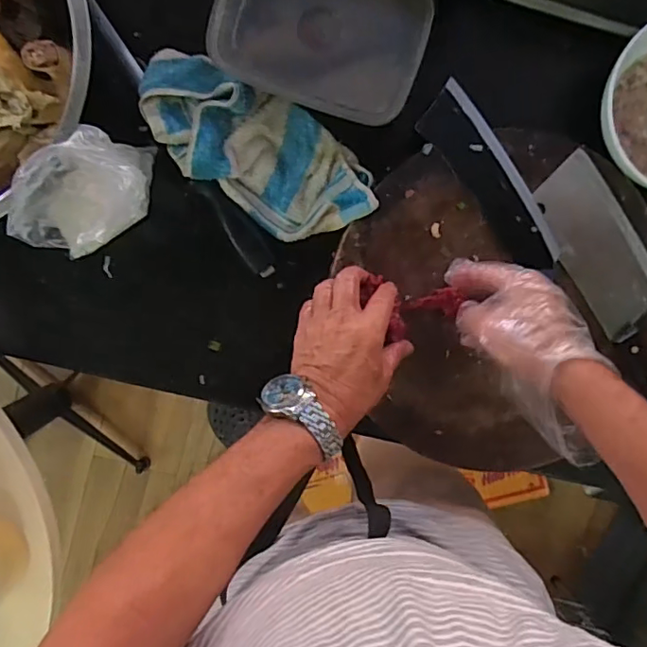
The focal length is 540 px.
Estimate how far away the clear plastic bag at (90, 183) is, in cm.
49.0
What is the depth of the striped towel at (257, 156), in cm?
52.3
